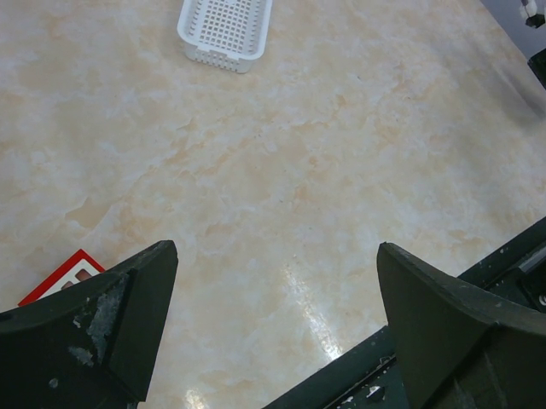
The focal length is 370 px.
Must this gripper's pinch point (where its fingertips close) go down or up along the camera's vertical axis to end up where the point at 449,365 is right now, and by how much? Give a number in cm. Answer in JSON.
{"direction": "down", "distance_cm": 1.8}

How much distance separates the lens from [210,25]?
493 mm

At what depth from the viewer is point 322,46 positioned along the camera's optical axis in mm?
542

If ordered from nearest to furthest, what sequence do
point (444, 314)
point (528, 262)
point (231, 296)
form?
point (444, 314) < point (231, 296) < point (528, 262)

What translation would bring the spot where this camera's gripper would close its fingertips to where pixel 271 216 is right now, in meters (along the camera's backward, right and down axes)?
(-0.269, -0.002, -0.005)

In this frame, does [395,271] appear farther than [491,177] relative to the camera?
No

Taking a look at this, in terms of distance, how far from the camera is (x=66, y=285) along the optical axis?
0.308m

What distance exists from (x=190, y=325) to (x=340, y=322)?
0.158 metres

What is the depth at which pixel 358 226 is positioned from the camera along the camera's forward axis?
0.444 m

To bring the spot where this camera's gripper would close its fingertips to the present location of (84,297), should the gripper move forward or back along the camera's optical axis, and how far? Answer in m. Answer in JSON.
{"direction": "back", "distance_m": 0.062}

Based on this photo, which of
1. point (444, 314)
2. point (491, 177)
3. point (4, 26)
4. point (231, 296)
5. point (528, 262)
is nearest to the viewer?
point (444, 314)

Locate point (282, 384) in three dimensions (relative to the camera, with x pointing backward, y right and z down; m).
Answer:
(-0.356, 0.009, 0.175)

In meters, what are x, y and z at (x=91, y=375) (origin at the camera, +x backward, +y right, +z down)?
(-0.083, -0.041, 0.039)

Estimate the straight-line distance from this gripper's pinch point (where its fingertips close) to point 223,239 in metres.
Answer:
0.251

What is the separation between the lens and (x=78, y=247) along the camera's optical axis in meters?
0.352

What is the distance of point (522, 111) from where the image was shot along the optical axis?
0.613 metres

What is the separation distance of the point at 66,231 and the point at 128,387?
0.981 ft

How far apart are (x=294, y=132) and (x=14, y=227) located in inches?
12.58

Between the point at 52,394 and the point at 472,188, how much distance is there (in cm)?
55.6

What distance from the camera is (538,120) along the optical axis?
61.5 cm

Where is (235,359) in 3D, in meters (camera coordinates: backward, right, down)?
(-0.354, -0.037, 0.149)

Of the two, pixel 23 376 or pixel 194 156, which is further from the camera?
pixel 194 156

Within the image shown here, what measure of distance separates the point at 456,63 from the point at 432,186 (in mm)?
258

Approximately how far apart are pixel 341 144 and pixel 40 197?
34.9 centimetres

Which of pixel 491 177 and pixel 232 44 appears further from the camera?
pixel 491 177

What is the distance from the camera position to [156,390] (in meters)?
0.326

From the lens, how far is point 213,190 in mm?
411
